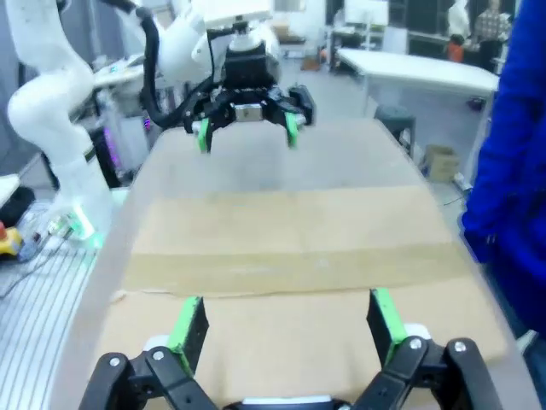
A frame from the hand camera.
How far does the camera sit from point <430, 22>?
about 4067 mm
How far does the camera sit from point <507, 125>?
about 355 mm
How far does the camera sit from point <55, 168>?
about 544 mm
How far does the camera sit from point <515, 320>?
about 422 mm
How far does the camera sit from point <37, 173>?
about 2354 mm
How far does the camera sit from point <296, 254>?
about 294 mm
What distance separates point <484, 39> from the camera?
about 2948 mm
